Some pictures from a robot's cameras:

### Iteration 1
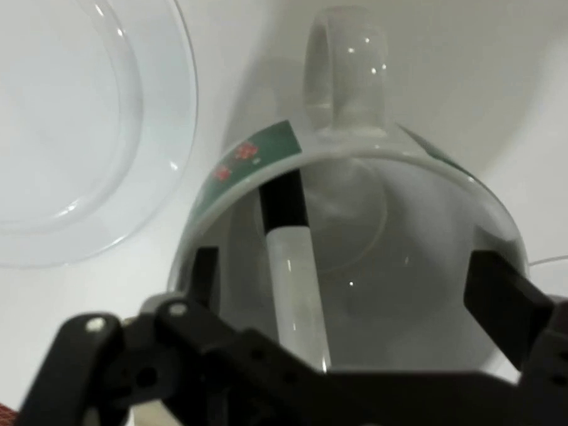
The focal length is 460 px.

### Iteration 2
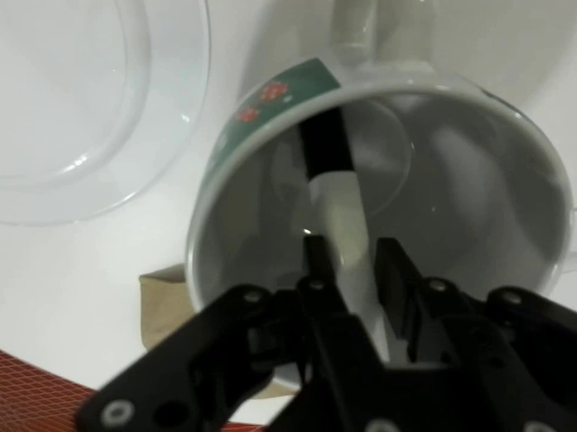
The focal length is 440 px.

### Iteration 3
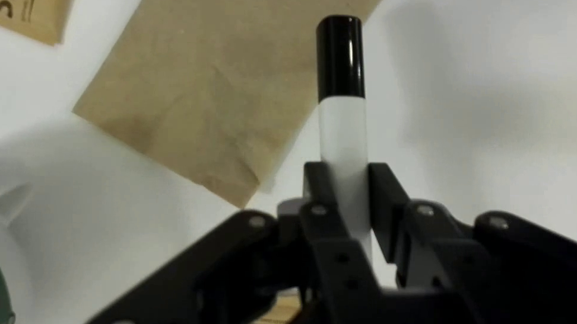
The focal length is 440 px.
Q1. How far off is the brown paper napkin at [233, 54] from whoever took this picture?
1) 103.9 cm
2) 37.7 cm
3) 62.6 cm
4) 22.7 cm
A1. 4) 22.7 cm

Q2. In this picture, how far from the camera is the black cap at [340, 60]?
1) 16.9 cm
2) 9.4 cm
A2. 1) 16.9 cm

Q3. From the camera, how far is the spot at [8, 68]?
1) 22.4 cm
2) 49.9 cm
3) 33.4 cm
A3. 1) 22.4 cm

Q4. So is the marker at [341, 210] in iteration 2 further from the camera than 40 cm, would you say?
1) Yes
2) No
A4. 2) No

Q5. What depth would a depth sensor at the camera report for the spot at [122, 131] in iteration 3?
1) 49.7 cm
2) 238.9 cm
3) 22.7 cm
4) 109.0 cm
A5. 3) 22.7 cm

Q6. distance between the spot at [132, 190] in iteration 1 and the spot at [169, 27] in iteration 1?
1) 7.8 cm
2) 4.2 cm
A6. 1) 7.8 cm

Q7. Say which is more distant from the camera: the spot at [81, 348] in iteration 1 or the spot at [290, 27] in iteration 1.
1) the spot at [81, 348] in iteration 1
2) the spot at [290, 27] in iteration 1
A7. 2) the spot at [290, 27] in iteration 1

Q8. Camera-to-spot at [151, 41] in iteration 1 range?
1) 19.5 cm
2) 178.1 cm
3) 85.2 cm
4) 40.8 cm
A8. 1) 19.5 cm

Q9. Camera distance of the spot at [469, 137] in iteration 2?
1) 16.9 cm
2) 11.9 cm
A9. 1) 16.9 cm

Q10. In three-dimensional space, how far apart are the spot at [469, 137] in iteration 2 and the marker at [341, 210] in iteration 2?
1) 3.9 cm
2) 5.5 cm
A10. 2) 5.5 cm

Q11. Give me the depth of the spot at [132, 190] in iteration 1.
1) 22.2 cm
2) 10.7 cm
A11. 1) 22.2 cm

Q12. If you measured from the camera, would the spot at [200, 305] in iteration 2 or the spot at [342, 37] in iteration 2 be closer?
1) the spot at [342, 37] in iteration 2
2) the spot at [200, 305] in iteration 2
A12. 2) the spot at [200, 305] in iteration 2

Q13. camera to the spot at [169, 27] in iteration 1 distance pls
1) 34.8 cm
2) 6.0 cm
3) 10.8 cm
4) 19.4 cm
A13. 4) 19.4 cm

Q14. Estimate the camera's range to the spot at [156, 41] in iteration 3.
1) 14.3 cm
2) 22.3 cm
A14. 2) 22.3 cm

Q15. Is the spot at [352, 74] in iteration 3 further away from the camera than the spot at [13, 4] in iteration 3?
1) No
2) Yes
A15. 1) No

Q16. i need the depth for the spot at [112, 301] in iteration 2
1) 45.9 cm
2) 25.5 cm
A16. 2) 25.5 cm

